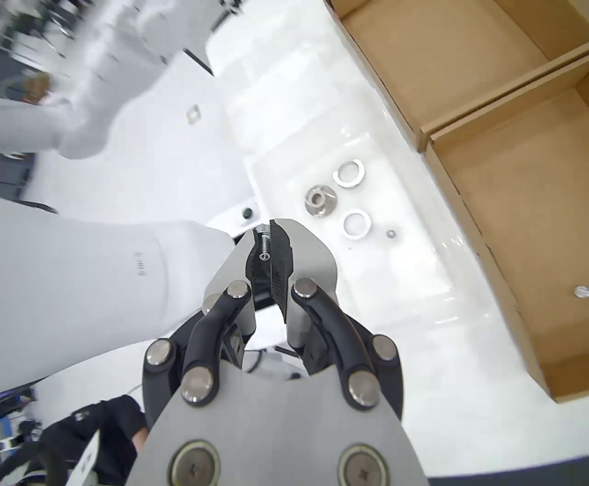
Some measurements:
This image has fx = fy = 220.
pixel (183, 184) observed depth - 1653 mm.
pixel (466, 307) observed depth - 280 mm.
depth at pixel (143, 129) - 2010 mm.
pixel (162, 275) / pixel (354, 107) distance - 423 mm.
pixel (118, 195) camera range - 2141 mm.
pixel (354, 107) depth estimate - 367 mm.
